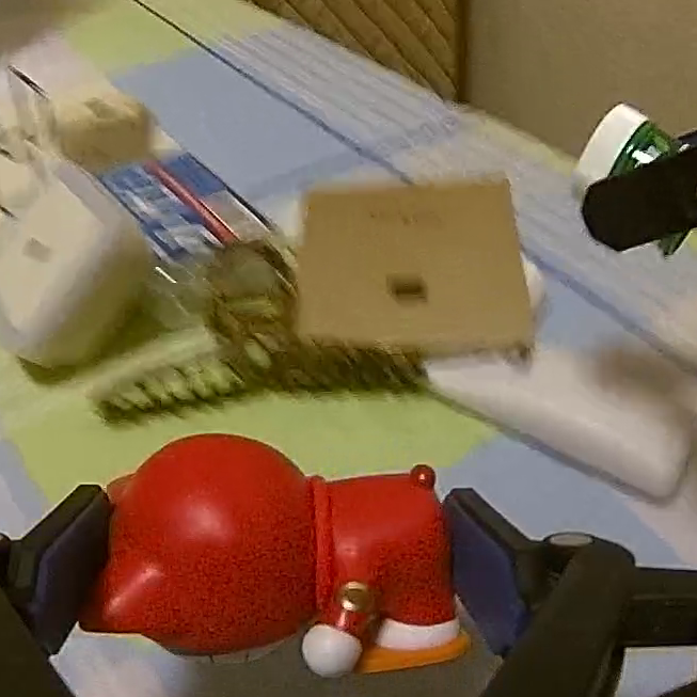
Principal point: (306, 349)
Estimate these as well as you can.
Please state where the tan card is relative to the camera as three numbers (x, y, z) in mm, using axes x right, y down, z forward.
(43, -16, 292)
